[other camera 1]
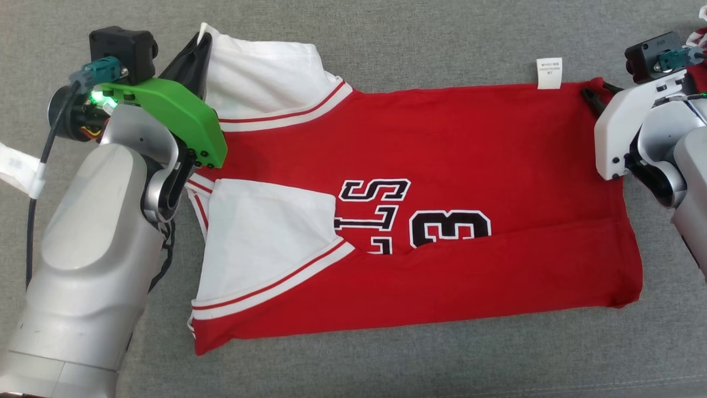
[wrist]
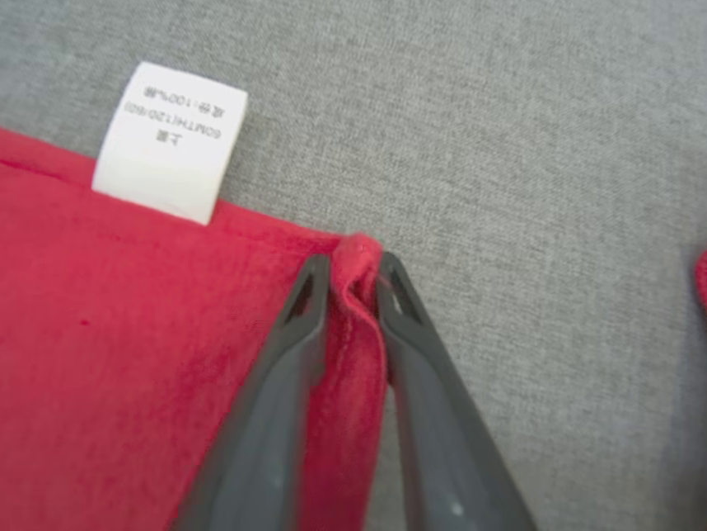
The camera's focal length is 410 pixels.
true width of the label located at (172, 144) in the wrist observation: 3 cm.
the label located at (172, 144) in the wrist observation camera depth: 9 cm.
